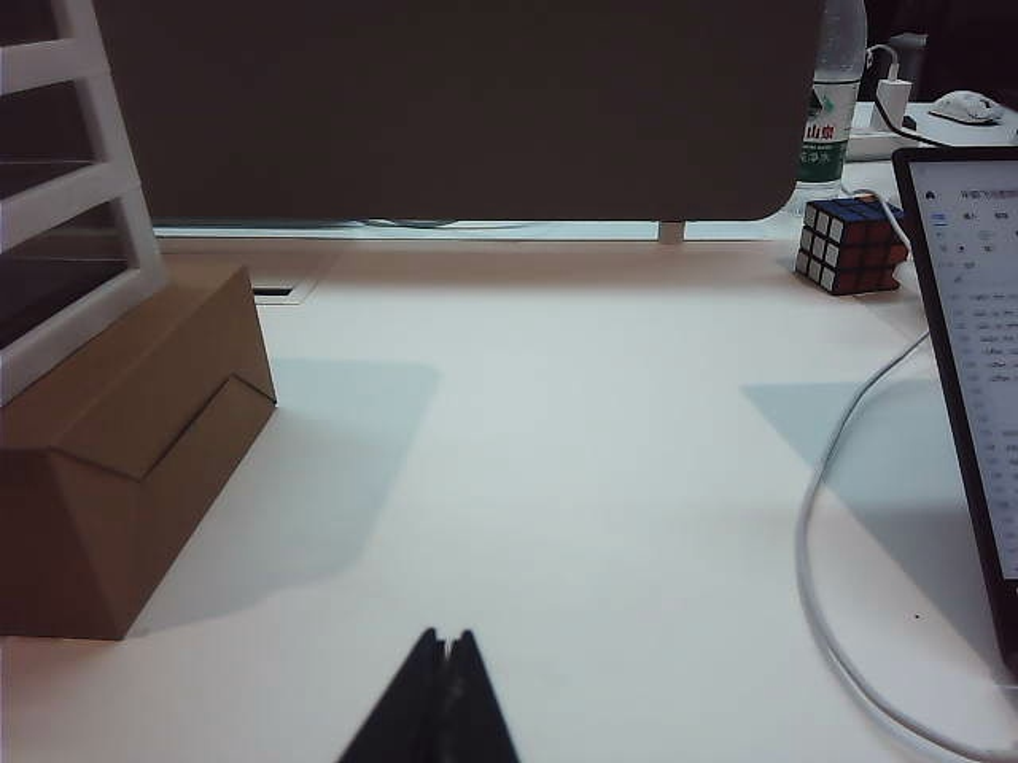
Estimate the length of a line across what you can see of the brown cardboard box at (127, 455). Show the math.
Actual size ≈ 9.7 cm
Edges: (28, 390), (206, 508)
Apparent size = sqrt((206 - 28)^2 + (508 - 390)^2) = 214 px
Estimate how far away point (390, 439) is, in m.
0.406
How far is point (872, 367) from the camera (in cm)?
47.8
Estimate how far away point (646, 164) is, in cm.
63.9
